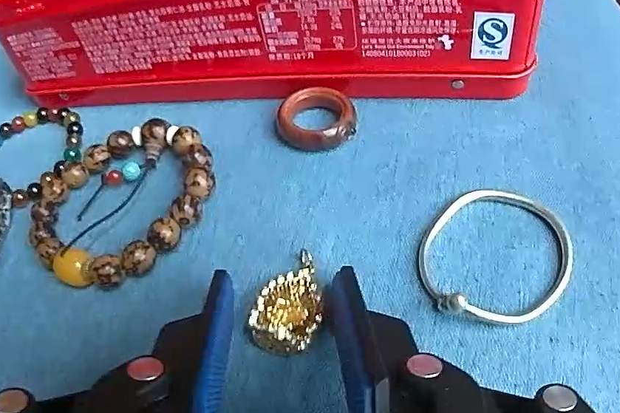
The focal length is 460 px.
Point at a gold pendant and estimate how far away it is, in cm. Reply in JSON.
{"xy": [287, 313], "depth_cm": 11.8}
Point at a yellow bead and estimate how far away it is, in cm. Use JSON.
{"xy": [73, 267], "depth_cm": 13.6}
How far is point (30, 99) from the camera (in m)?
0.23
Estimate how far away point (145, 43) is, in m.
0.17
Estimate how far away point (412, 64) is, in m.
0.16
